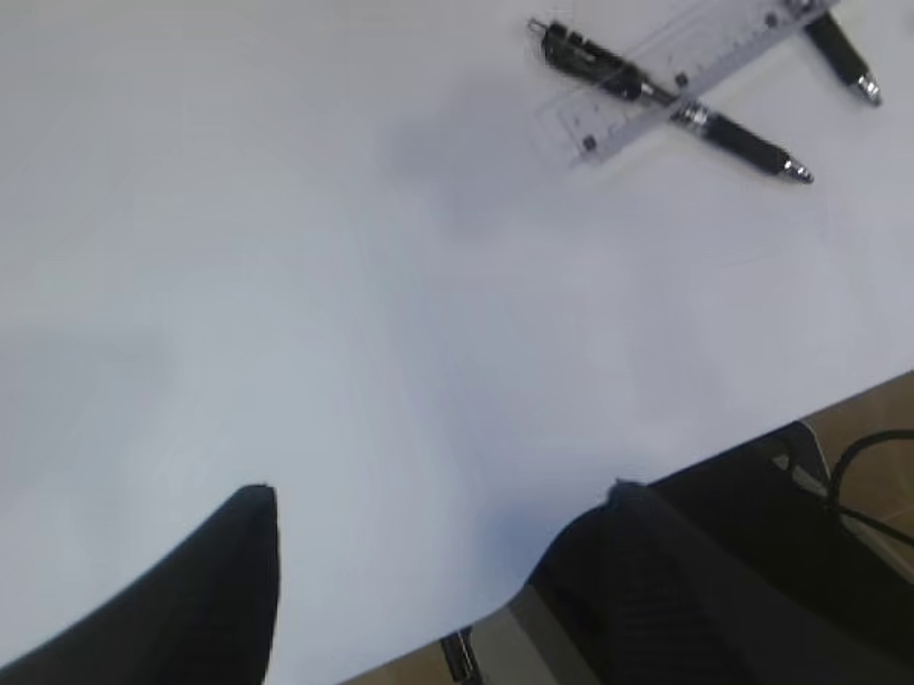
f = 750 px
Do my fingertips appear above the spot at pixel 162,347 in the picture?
no
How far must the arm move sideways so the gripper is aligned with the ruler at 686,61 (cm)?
right 11.5
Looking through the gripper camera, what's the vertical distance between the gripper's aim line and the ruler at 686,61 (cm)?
up 6.8
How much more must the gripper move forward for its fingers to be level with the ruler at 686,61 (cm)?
27.0
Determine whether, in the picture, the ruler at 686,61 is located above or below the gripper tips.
above
